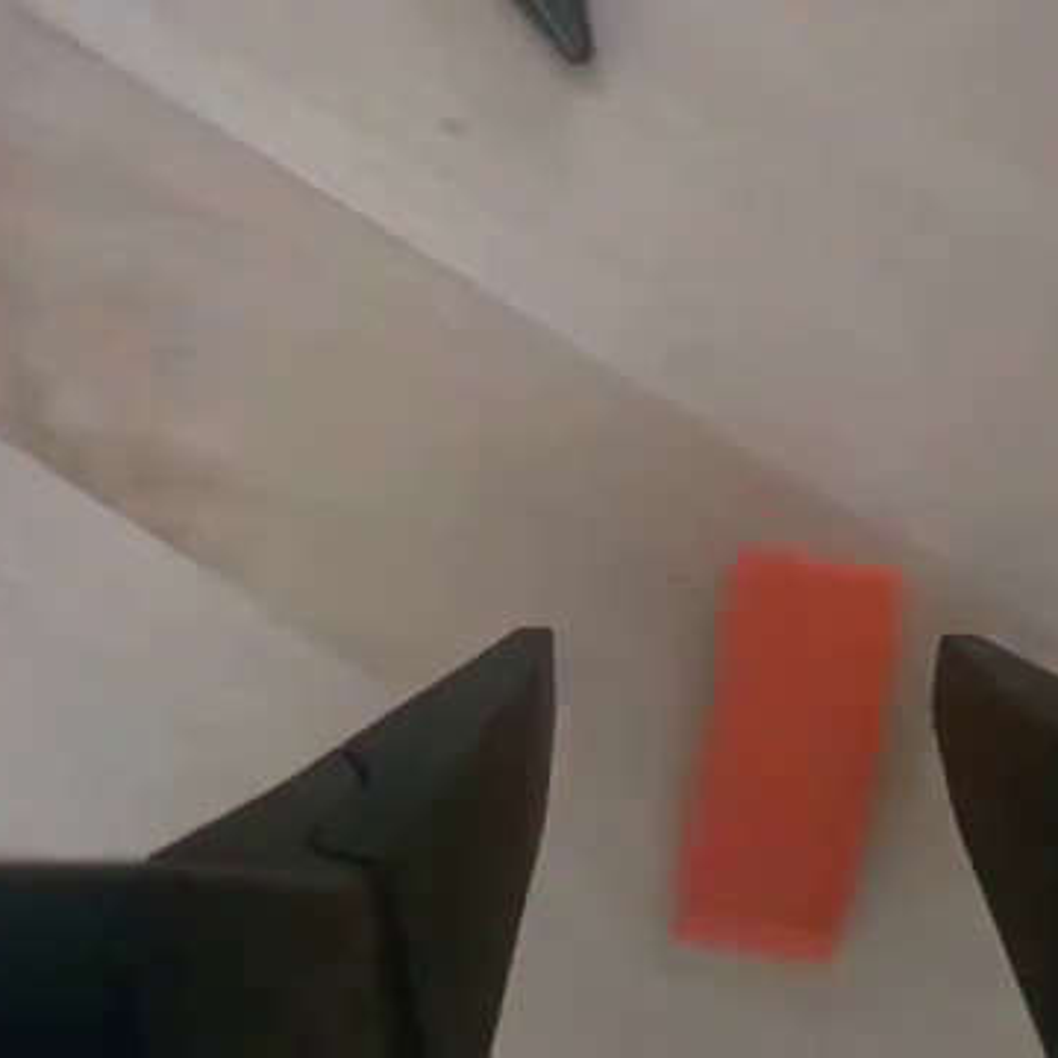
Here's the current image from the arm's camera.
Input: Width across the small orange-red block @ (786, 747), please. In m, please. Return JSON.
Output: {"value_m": 0.021}
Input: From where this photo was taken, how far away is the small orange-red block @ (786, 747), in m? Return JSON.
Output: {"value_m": 0.112}
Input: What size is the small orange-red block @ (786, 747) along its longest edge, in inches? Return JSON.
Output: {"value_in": 1.9}
